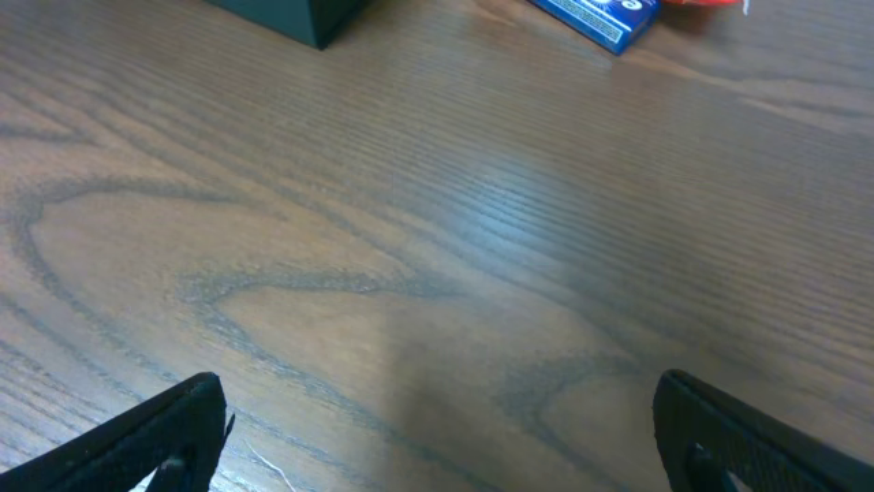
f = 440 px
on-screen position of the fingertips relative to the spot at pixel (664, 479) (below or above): above
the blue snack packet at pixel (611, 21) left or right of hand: right
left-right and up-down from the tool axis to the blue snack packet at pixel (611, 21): 102 millimetres to the right and 83 millimetres up
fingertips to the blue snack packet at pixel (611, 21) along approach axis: 216 millimetres
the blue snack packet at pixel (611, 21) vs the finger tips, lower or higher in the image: higher
